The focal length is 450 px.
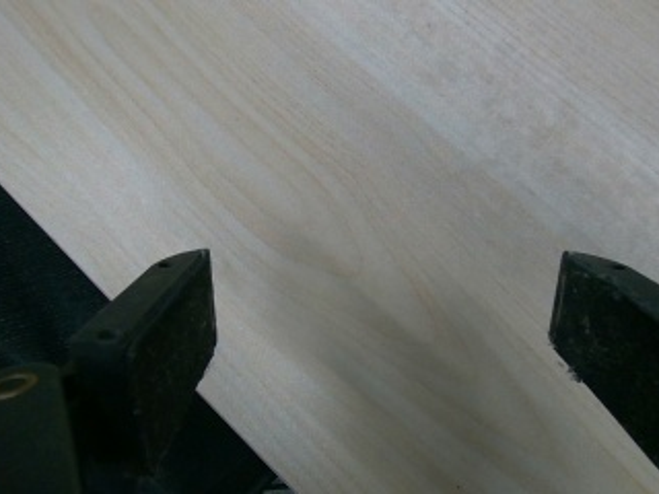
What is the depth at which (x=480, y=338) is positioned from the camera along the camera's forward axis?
5.35 inches

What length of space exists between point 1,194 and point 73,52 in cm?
5.7

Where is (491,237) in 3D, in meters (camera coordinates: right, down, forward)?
(0.050, -0.003, 0.137)

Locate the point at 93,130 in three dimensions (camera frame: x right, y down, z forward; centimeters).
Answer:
(-8.1, -4.0, 15.5)

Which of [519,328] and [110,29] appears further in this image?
[110,29]

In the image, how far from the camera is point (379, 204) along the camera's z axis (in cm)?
14.1

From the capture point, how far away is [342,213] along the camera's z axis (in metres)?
0.143

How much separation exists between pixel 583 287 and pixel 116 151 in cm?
14.5

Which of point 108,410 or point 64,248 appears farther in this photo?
point 64,248

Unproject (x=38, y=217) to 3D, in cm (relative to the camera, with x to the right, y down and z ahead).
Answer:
(-10.0, -1.0, 15.5)

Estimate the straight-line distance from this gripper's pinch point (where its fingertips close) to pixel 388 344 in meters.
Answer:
0.036

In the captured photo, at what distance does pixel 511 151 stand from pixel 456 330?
0.191ft

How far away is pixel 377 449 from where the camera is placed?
138 millimetres

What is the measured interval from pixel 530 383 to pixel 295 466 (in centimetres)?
7.7

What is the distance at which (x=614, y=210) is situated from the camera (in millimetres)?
133

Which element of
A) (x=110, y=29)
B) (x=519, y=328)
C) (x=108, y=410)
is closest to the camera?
(x=108, y=410)

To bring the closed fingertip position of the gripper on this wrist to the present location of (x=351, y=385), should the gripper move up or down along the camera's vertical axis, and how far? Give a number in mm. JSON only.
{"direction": "down", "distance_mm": 35}

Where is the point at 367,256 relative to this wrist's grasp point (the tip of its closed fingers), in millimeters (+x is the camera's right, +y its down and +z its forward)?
(0, -6, 29)

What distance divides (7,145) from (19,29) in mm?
41

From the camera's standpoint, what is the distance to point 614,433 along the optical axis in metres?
0.130

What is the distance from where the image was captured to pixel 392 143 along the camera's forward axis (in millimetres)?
142

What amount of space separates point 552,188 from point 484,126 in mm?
28

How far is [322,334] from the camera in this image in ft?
0.466

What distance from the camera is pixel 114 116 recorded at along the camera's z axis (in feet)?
0.505

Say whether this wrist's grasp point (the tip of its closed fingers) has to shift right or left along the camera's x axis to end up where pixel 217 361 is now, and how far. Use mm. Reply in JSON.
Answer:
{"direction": "left", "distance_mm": 49}

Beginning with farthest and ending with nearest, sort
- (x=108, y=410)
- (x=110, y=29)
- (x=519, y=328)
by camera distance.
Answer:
(x=110, y=29), (x=519, y=328), (x=108, y=410)
